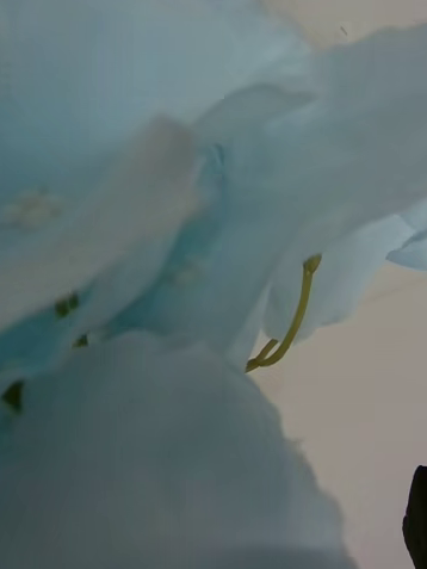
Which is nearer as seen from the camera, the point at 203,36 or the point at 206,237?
the point at 203,36

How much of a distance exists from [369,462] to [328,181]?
0.176 metres

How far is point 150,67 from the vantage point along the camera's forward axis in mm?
96

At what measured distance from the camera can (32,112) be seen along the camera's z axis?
94 mm

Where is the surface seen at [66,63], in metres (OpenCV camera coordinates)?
(-0.030, -0.044, 0.090)

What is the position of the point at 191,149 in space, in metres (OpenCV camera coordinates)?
(-0.005, -0.032, 0.110)

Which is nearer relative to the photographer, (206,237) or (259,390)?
(206,237)

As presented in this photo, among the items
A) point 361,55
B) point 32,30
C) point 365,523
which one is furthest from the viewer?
point 365,523

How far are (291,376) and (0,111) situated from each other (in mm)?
132

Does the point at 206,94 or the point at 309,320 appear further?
the point at 309,320

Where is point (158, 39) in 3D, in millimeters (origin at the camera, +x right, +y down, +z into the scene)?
(-11, -51, 93)

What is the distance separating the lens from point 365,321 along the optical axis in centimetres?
18.1

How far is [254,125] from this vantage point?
0.114 metres

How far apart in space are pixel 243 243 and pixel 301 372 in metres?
0.071

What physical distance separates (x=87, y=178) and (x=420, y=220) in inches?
4.39

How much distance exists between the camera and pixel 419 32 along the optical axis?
120 millimetres

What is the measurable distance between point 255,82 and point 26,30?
2.00 inches

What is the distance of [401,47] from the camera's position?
4.71 inches

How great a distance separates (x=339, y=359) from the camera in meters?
0.186

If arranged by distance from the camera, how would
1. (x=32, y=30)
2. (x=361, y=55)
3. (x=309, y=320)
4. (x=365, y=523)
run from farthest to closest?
1. (x=365, y=523)
2. (x=309, y=320)
3. (x=361, y=55)
4. (x=32, y=30)

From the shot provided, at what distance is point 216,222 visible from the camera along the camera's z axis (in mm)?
122

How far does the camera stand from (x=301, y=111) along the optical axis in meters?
0.115
